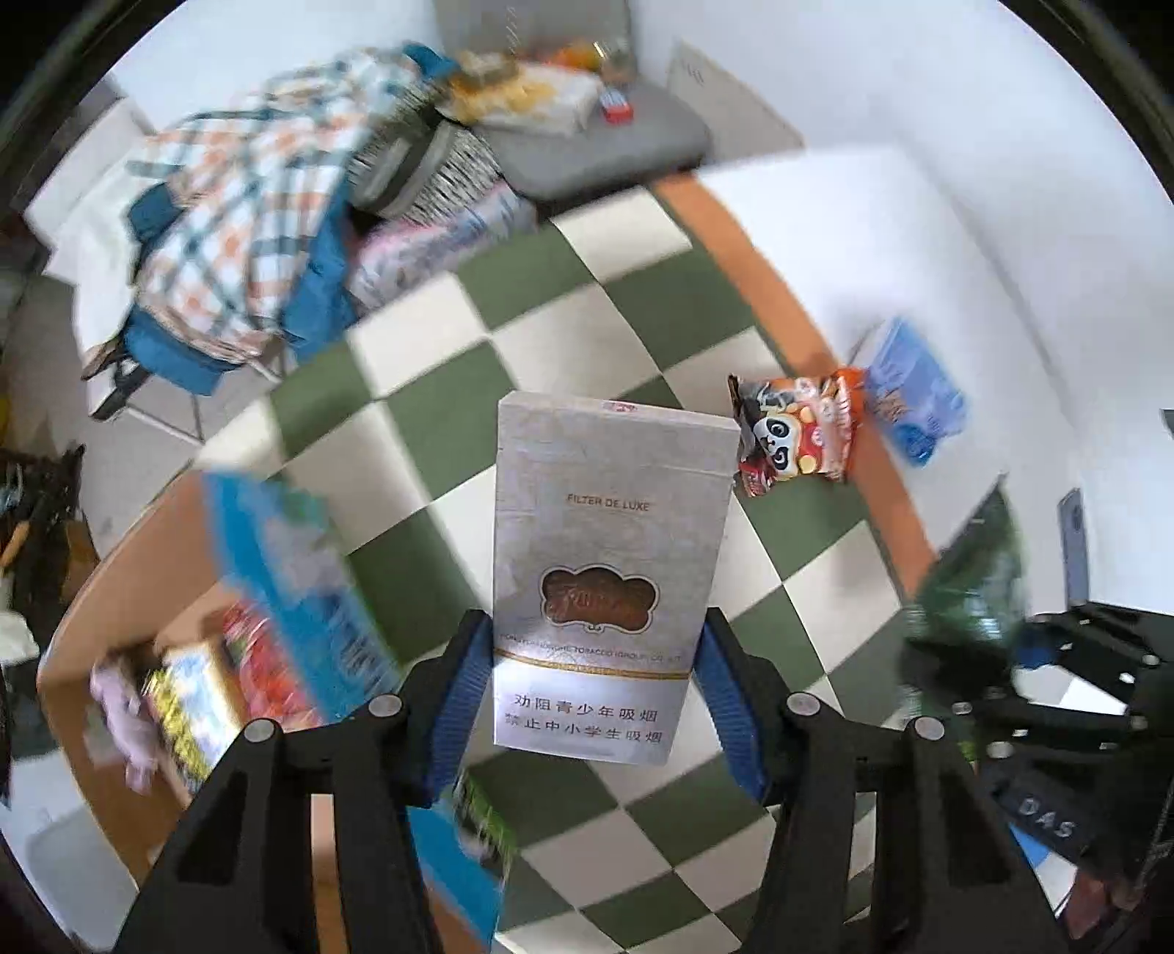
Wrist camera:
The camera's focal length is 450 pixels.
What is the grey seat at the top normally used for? It is normally used for sitting on.
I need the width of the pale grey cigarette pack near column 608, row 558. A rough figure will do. The width across the pale grey cigarette pack near column 608, row 558 works out to 53 mm.
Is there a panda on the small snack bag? Yes, a cartoon panda is printed on it.
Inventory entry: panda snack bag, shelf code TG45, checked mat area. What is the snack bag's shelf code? Shelf code TG45
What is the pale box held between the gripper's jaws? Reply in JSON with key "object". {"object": "cigarette pack"}
